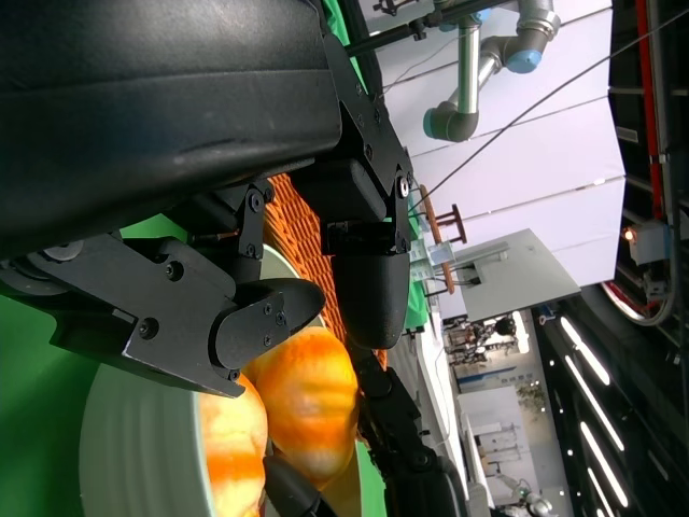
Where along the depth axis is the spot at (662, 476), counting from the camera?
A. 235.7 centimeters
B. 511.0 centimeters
B. 511.0 centimeters
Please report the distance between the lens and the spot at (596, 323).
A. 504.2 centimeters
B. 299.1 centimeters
A. 504.2 centimeters
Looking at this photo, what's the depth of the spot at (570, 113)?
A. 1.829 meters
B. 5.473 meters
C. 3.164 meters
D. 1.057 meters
A. 1.829 meters
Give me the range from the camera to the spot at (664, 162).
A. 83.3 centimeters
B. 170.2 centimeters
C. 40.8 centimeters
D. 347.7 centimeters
D. 347.7 centimeters
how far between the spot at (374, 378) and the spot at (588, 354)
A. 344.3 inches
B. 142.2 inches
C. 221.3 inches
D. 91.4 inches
C. 221.3 inches
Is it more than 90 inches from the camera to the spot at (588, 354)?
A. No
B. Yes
B. Yes
